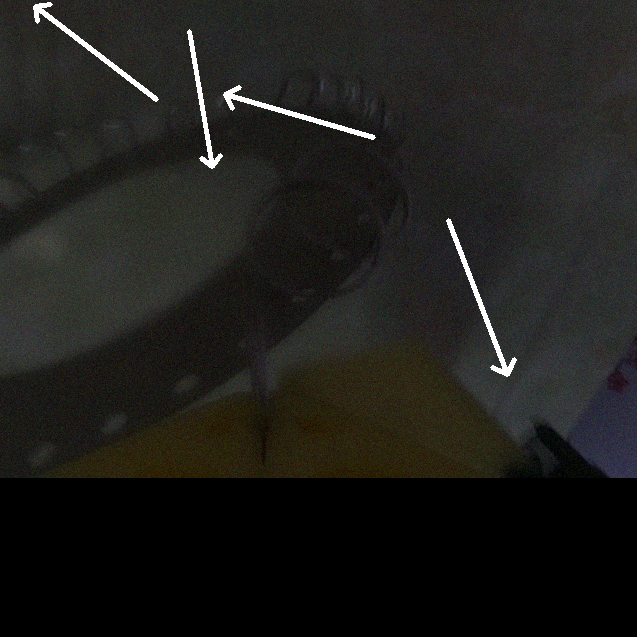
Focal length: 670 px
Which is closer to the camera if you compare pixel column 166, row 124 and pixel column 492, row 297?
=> pixel column 166, row 124
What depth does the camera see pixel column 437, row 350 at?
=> approximately 17.8 in
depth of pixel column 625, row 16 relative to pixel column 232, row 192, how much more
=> approximately 4.4 in
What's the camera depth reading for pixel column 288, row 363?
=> approximately 14.1 in
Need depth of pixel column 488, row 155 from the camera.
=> approximately 14.7 in
